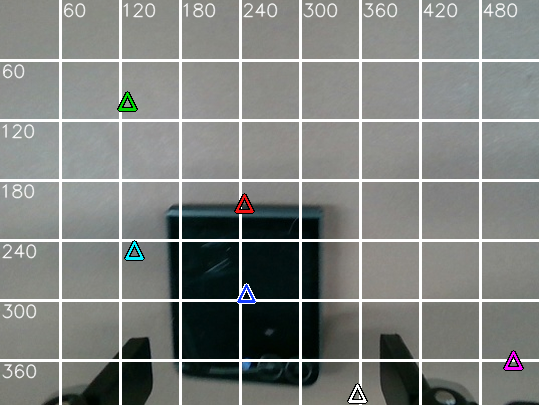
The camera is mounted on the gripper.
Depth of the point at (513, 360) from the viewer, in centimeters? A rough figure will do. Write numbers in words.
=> seventeen centimetres
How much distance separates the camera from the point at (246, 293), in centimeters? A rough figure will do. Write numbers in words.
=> eighteen centimetres
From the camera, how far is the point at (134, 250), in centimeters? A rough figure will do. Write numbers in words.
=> twenty centimetres
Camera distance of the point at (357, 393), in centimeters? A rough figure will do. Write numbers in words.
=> nineteen centimetres
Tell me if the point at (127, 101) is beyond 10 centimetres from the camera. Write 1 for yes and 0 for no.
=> 1
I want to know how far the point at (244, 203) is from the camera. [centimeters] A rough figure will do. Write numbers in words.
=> nineteen centimetres
